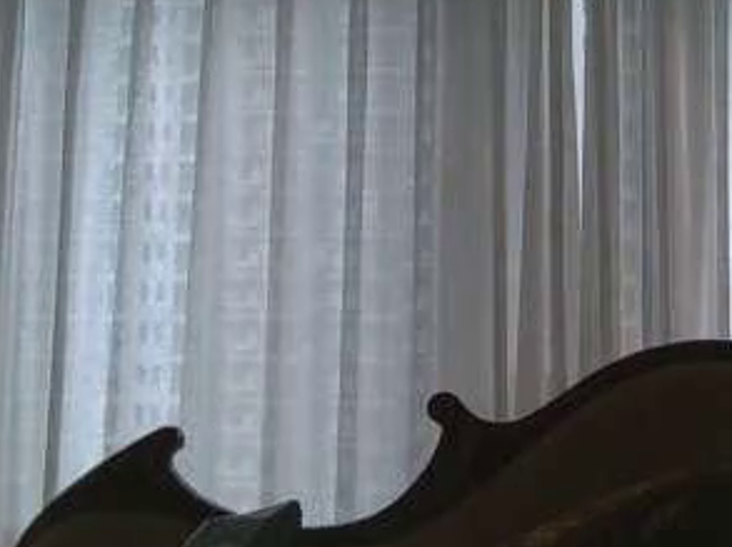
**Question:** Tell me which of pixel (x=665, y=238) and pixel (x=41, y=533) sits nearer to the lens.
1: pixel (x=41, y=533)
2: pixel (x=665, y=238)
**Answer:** 1

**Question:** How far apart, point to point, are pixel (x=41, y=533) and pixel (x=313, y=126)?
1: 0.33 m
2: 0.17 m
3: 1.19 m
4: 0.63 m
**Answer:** 3

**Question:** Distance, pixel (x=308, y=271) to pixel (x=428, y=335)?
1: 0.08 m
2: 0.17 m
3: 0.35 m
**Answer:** 3

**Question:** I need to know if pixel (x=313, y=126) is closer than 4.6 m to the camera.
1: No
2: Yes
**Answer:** 2

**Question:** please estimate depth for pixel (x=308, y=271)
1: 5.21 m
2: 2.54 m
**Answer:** 2

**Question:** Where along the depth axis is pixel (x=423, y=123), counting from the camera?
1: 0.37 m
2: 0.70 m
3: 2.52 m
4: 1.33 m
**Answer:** 3

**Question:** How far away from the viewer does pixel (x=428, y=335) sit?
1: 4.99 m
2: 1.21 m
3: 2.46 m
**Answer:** 3

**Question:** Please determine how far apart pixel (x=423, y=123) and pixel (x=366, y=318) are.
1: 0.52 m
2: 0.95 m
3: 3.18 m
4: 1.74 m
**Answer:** 1

